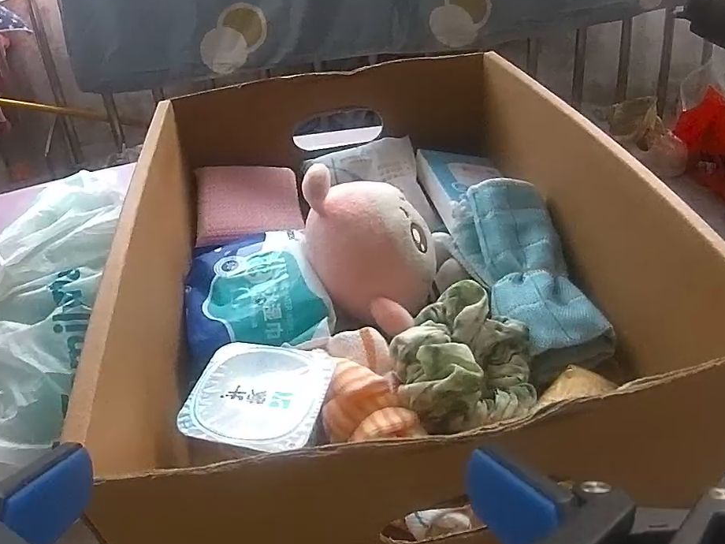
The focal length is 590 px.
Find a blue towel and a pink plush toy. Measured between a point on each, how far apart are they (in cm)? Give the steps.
Blue towel: pixel (520, 258), depth ≈ 33.7 cm
Pink plush toy: pixel (367, 244), depth ≈ 32.3 cm
Offset in the image plane ≈ 9.8 cm
Depth offset = 33.7 - 32.3 = 1.4 cm
Straight-line distance = √(offset in the image plane² + depth offset²) = √(9.8² + 1.4²) = 9.9 cm
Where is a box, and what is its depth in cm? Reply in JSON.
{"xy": [288, 529], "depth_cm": 17.6}
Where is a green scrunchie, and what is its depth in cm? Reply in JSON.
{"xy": [463, 366], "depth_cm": 27.4}
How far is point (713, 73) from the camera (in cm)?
123.1
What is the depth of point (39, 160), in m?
1.631
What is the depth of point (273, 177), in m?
0.465
